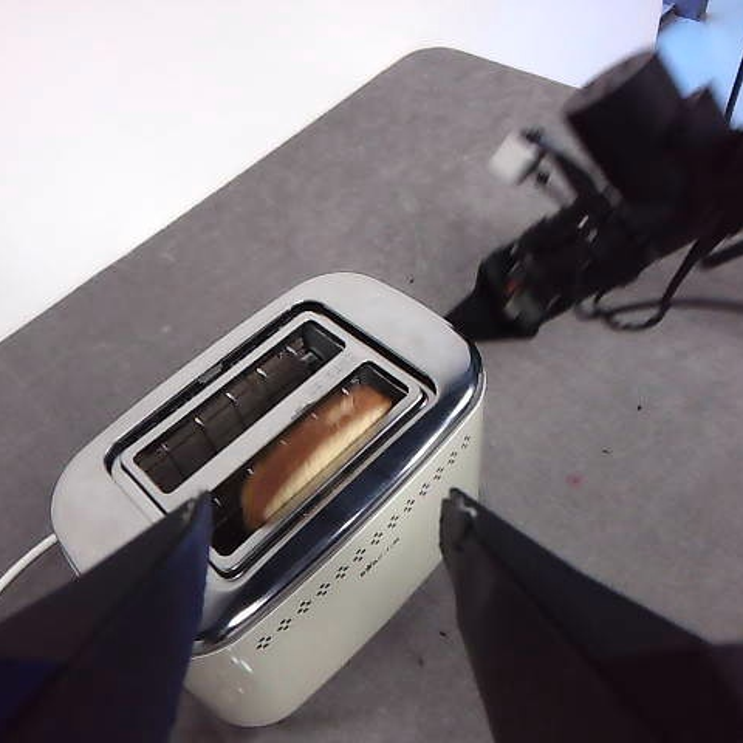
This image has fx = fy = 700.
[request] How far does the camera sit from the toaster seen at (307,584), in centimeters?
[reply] 35.9 centimeters
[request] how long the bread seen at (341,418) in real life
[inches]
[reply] 4.1 inches
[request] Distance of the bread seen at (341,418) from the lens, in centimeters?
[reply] 40.2 centimeters
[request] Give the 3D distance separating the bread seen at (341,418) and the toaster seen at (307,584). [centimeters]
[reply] 9.4 centimeters
